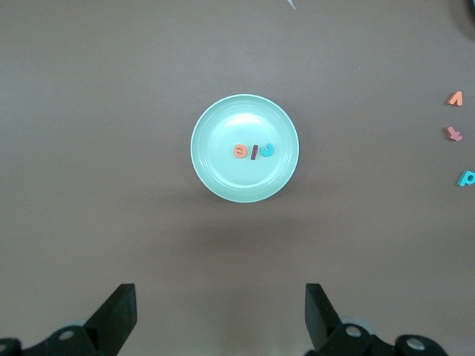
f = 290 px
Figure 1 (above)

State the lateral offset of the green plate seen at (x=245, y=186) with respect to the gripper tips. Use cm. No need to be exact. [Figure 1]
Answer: Something like 2 cm right.
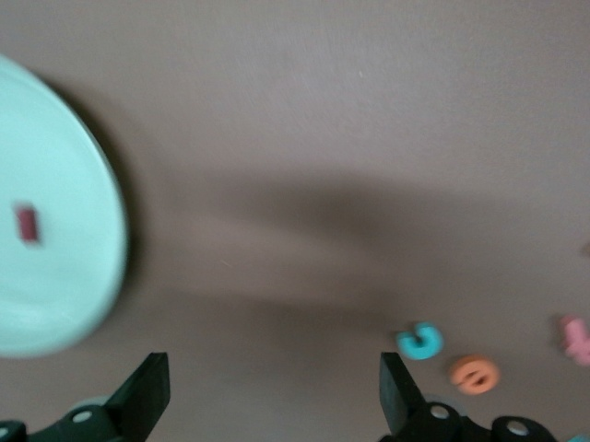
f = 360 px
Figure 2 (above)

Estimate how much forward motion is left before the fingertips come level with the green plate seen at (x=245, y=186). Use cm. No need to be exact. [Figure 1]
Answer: About 39 cm along the axis.
